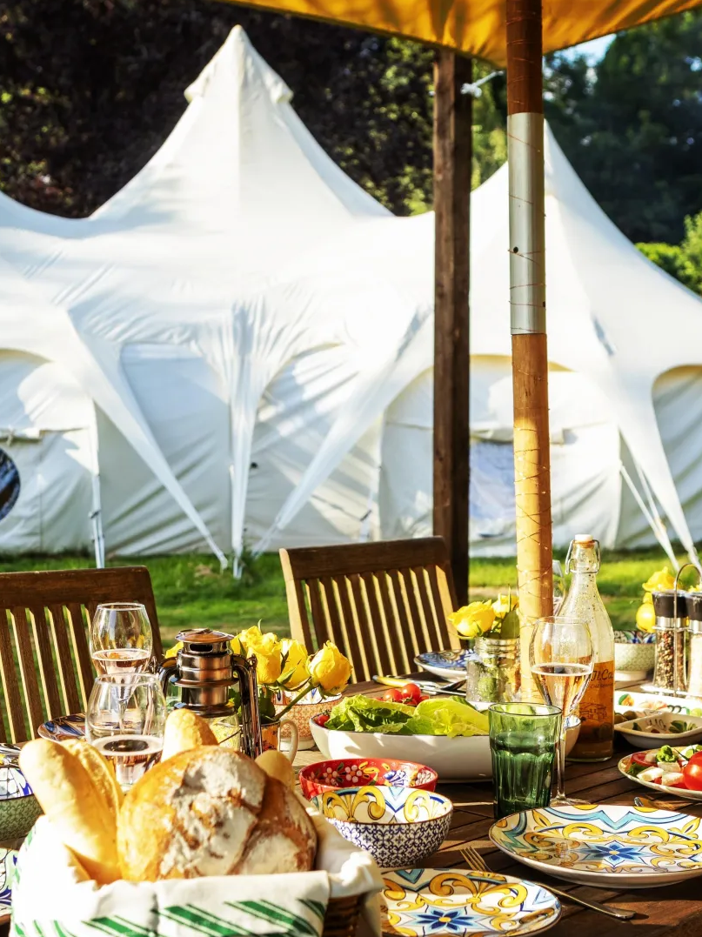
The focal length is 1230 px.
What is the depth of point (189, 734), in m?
1.077
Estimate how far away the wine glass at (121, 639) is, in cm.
184.7
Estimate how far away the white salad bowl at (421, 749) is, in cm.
172.7
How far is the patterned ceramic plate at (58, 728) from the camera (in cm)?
192.6
